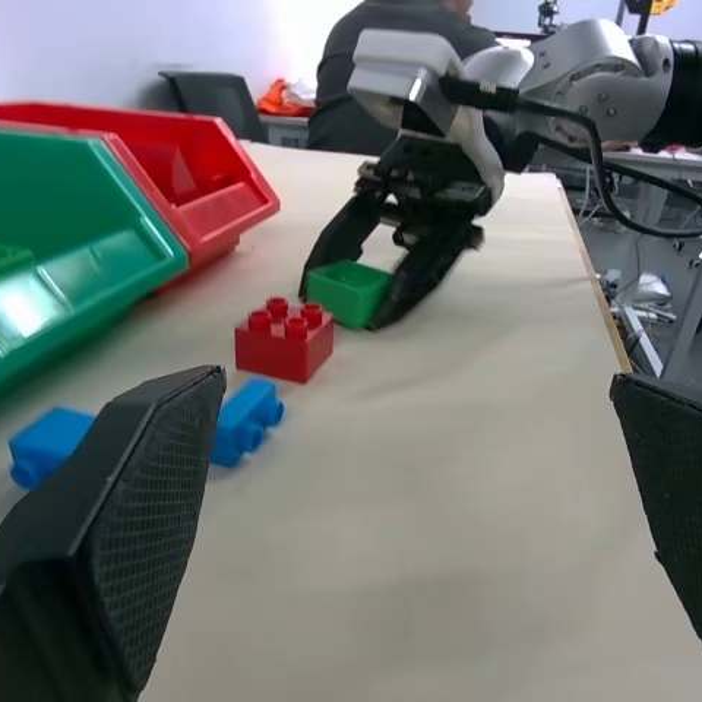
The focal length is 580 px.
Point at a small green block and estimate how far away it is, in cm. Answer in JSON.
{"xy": [348, 288], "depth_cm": 28.5}
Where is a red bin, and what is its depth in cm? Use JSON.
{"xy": [212, 176], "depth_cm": 38.8}
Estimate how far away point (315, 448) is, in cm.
20.6
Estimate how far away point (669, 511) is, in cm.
8.2
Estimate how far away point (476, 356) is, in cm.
27.9
